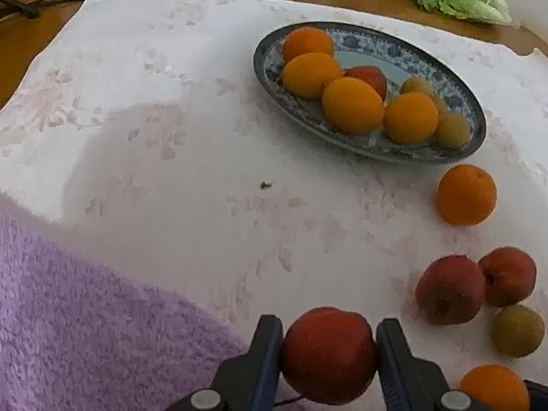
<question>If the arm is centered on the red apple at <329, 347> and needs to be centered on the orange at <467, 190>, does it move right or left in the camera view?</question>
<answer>Right</answer>
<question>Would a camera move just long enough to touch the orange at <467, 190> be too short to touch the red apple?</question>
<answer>No</answer>
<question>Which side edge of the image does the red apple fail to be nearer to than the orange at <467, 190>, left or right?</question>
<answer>Right</answer>
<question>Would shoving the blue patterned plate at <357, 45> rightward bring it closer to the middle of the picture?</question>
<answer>No</answer>
